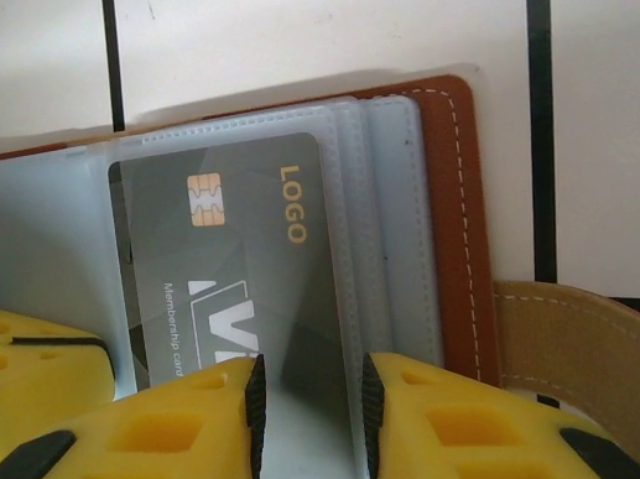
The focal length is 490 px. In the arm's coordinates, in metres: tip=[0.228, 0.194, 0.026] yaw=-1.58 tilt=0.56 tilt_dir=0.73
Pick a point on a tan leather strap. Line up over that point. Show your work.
Tan leather strap: at (577, 347)
Where the gripper would land: (321, 372)
Error right in the image ≈ 0.045 m
Error up in the image ≈ 0.007 m
Image right, in the arm's axes = (cos(yaw), sin(yaw)) = (cos(-1.58), sin(-1.58)) = (-0.009, -1.000)
Image up, in the arm's axes = (-sin(yaw), cos(yaw)) = (1.000, -0.009)
Move = error right · image right + error up · image up = 0.045 · (-0.009, -1.000) + 0.007 · (1.000, -0.009) = (0.007, -0.045) m
Goal = tip + move = (0.228, 0.194) + (0.007, -0.045) = (0.235, 0.149) m
Length of the move = √(0.007² + (-0.045)²) = 0.046 m
Lined up to begin with (within 0.02 m)? 0.046 ≥ 0.02, so no
